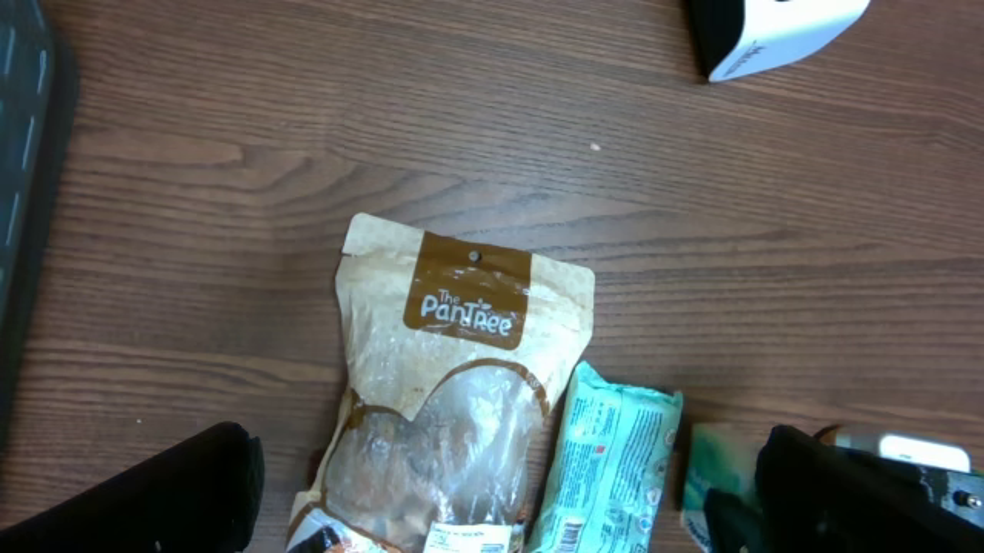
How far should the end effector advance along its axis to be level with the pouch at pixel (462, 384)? about 15.7 centimeters
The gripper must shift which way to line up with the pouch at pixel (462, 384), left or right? left
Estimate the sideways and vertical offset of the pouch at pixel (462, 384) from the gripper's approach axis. left 1.8 centimeters and down 10.7 centimeters
